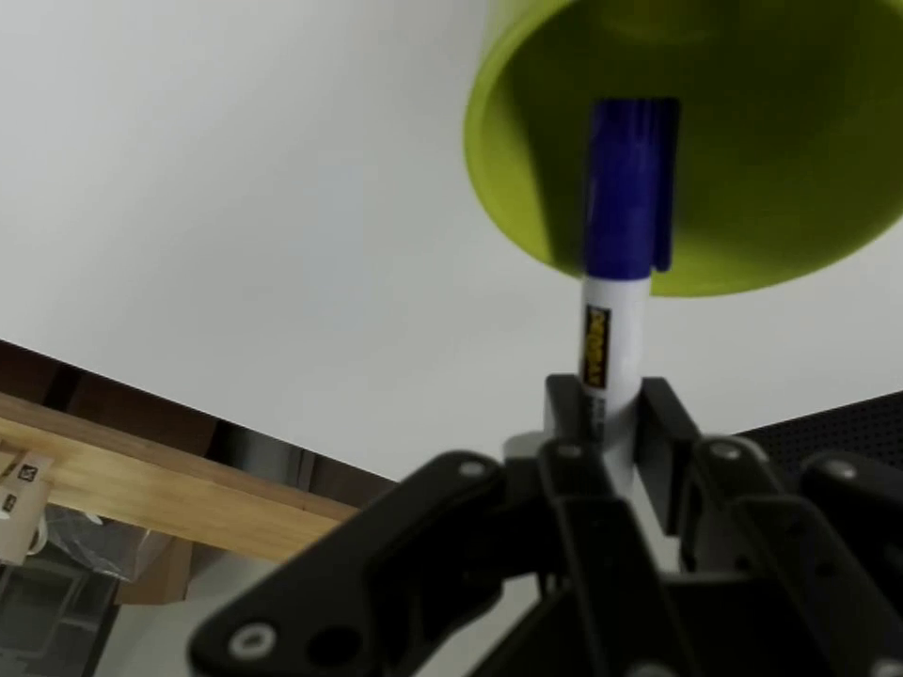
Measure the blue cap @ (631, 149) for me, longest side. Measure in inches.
Approximately 1.4 in

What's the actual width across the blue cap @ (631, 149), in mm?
Approximately 18 mm

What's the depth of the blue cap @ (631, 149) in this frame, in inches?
Approximately 5.5 in

